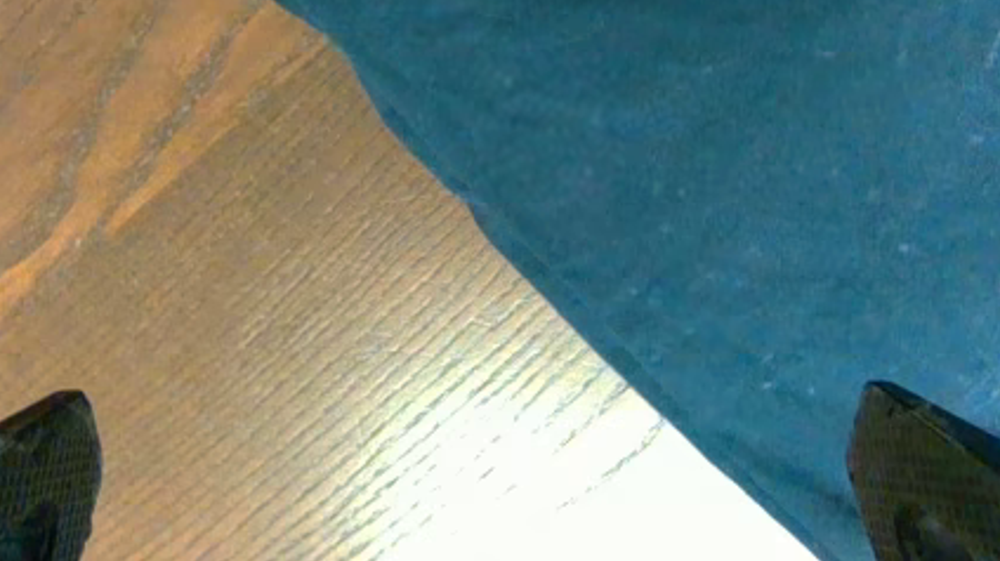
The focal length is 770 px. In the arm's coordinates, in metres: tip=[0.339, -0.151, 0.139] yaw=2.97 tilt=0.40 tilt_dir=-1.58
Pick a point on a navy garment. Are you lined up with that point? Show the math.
Navy garment: at (770, 8)
Going straight down, the gripper lands at: (501, 263)
Offset right in the image: about 0.078 m
Offset up in the image: about 0.077 m
Image right, in the arm's axes = (cos(yaw), sin(yaw)) = (cos(2.97), sin(2.97)) = (-0.985, 0.171)
Image up, in the arm's axes = (-sin(yaw), cos(yaw)) = (-0.171, -0.985)
Move = offset right * image right + offset up * image up = 0.078 * (-0.985, 0.171) + 0.077 * (-0.171, -0.985) = (-0.090, -0.063) m
Target = tip + move = (0.339, -0.151) + (-0.090, -0.063) = (0.249, -0.214) m
Length of the move = sqrt((-0.090)^2 + (-0.063)^2) = 0.110 m
Lined up (within 0.02 m)? 0.110 >= 0.02, so no
